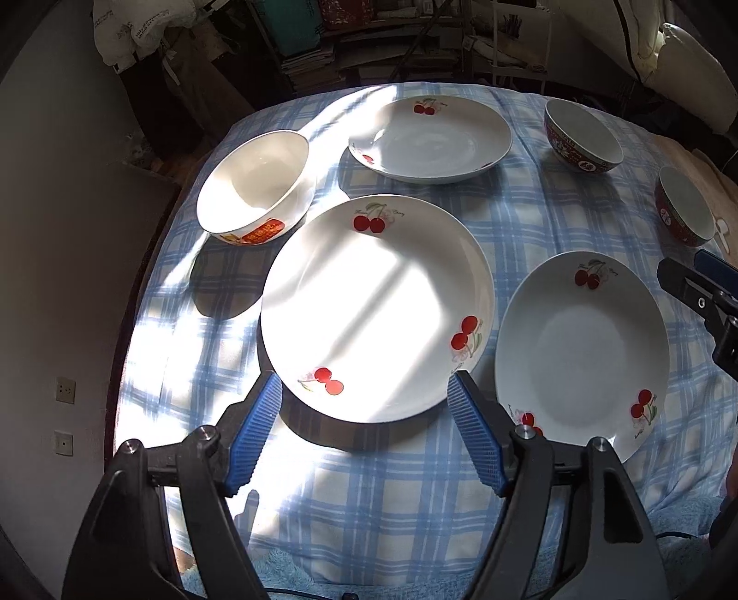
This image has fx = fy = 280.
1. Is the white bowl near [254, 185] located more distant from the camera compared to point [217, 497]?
yes
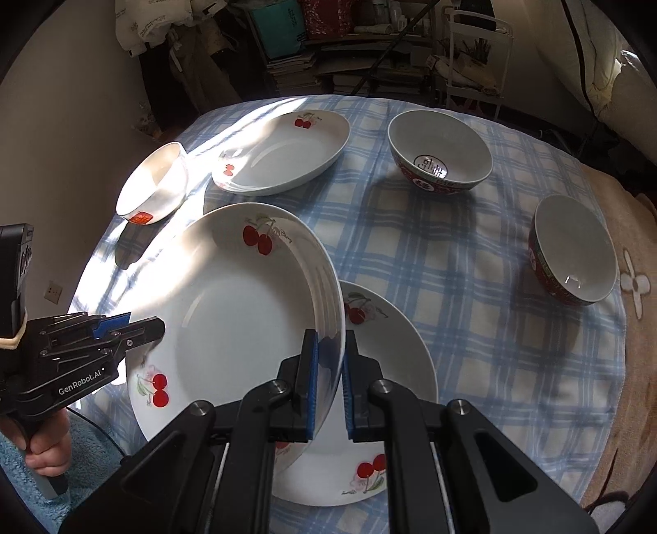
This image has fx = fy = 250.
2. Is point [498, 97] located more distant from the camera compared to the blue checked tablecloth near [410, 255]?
yes
